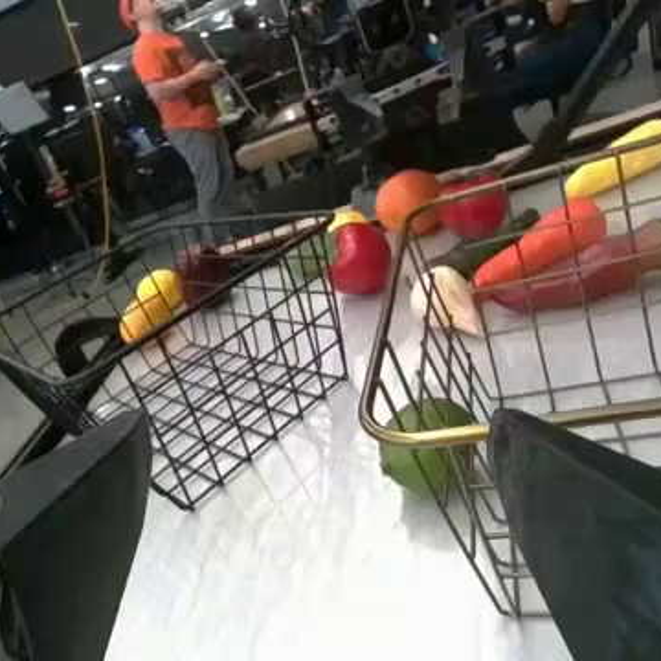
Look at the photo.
> When a scanner sweeps this picture from top to bottom, does it reach the red pepper at (595, 276) earlier than the round green pebbled fruit at (436, 414)?
yes
> A guess about which side of the carrot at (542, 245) the round green pebbled fruit at (436, 414) is on turned out correct. Which side was guessed, left or right?
left
> With x increasing toward the image's left edge, which of the carrot or the round green pebbled fruit at (436, 414) has the smaller x?
the carrot
> If you crop this photo from the bottom edge upward, is the carrot the last of the two to be cut away, compared with the round green pebbled fruit at (436, 414)?
yes
> Someone ordered these by distance from the lens, farthest first: the round green pebbled fruit at (436, 414), then the carrot. Is that wrong or correct?
wrong
> Suppose we store range-from-camera for the carrot and the round green pebbled fruit at (436, 414). Which gets the minimum of the two ranges, the carrot or the round green pebbled fruit at (436, 414)?
the round green pebbled fruit
